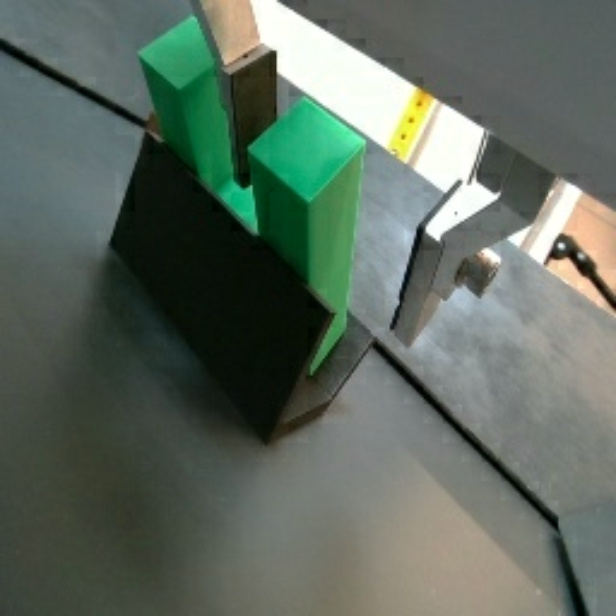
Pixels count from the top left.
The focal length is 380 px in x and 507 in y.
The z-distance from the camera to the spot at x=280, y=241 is 0.147 meters.
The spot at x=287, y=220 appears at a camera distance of 0.136 meters.
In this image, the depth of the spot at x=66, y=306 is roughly 0.139 meters.
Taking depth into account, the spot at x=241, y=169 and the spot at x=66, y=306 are 0.078 meters apart.
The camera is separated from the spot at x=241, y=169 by 0.155 meters.
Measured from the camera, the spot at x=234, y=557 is 0.104 meters away.
